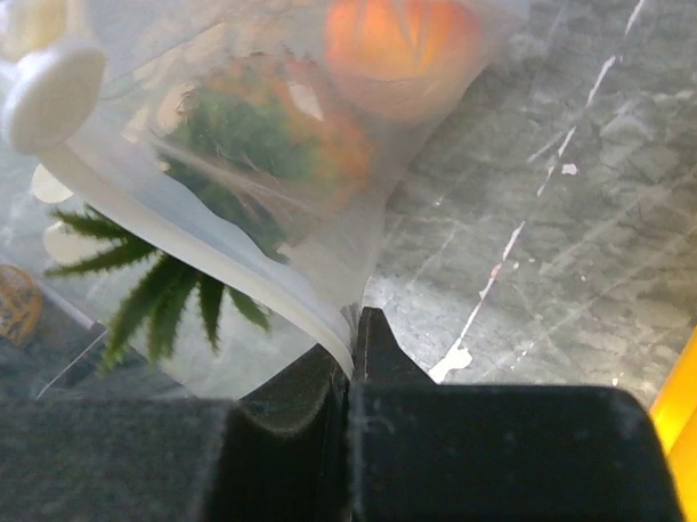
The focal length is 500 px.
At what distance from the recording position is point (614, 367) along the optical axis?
259mm

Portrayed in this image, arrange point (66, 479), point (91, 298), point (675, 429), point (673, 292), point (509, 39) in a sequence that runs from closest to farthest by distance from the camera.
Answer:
point (66, 479) → point (675, 429) → point (673, 292) → point (509, 39) → point (91, 298)

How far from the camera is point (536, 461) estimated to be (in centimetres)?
3.0

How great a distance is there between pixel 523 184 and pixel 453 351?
0.106 metres

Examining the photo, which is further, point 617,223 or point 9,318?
point 9,318

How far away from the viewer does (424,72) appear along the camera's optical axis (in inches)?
11.24

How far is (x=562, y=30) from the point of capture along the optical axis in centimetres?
26.2

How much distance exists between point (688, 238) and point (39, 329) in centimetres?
46.3

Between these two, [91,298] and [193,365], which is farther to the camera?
[91,298]

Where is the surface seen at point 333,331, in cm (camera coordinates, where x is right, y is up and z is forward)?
(-0.3, -1.7, 11.9)

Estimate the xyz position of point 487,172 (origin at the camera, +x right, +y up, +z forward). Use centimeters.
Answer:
(8.1, 5.1, 28.2)

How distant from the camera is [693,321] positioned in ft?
0.797

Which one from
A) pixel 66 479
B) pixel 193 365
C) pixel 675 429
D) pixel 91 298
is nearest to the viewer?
pixel 66 479

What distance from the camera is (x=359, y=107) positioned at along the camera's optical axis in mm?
297

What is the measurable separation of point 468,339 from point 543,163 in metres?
0.110

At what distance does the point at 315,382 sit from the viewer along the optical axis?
87mm

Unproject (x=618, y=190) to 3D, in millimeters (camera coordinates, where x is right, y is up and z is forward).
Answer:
(145, 38, 254)

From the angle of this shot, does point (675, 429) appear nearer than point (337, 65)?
Yes

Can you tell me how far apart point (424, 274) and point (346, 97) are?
116mm

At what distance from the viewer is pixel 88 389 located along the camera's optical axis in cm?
37.3

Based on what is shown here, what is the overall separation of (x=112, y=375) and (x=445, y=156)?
0.979 feet

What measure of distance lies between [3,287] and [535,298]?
0.438 metres

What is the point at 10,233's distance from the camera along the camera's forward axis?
0.446 metres
